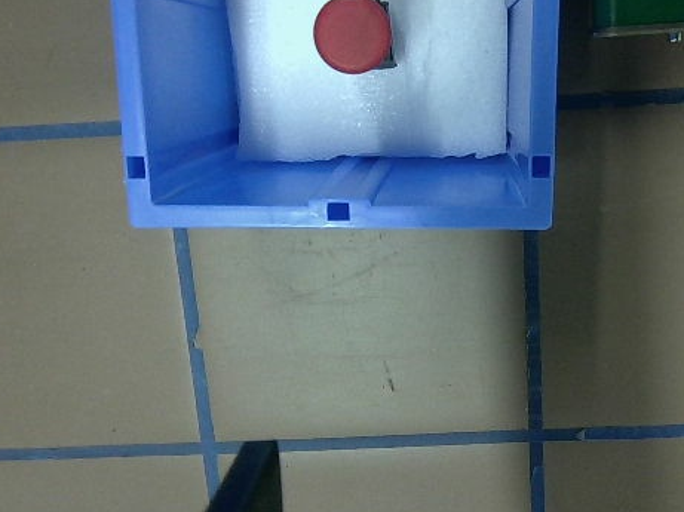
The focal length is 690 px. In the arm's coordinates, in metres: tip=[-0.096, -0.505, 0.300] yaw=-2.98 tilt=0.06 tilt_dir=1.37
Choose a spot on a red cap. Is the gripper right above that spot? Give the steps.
Red cap: pixel (353, 24)
Spot straight below the gripper: (462, 217)
Error right in the image ≈ -0.053 m
Error up in the image ≈ 0.117 m
Image right, in the arm's axes = (cos(yaw), sin(yaw)) = (cos(-2.98), sin(-2.98)) = (-0.987, -0.161)
Image up, in the arm's axes = (-sin(yaw), cos(yaw)) = (0.161, -0.987)
Move = error right · image right + error up · image up = -0.053 · (-0.987, -0.161) + 0.117 · (0.161, -0.987) = (0.071, -0.107) m
New position = tip + move = (-0.096, -0.505) + (0.071, -0.107) = (-0.025, -0.612) m
Length of the move = √(0.071² + (-0.107)²) = 0.128 m
Lined up (within 0.02 m)? 0.128 ≥ 0.02, so no
